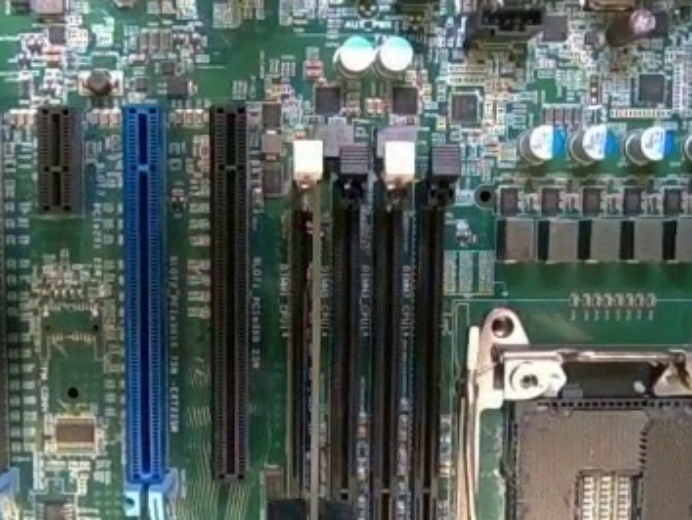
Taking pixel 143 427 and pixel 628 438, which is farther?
pixel 628 438

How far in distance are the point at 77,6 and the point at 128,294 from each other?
70 mm

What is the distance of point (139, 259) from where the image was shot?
177mm

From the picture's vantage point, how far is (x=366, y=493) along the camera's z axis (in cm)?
19.1

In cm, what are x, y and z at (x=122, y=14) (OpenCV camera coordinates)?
(-5.4, -5.9, 18.3)

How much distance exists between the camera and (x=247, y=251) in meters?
0.184

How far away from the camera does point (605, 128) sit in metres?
0.189

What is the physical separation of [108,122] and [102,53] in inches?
0.65

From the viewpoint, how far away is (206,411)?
0.616 ft

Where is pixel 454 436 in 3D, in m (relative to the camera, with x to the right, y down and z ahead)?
(0.027, 0.044, 0.195)

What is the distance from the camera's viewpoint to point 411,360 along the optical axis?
0.192 metres

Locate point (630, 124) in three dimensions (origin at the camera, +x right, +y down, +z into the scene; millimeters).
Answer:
(69, -33, 199)

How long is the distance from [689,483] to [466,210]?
9.0cm

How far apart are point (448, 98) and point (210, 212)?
6.4 cm

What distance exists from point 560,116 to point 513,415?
0.074 m

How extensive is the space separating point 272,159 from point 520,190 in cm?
6.1

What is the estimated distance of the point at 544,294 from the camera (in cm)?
19.7

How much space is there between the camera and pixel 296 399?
0.618 ft

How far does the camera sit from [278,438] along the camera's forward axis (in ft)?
0.621
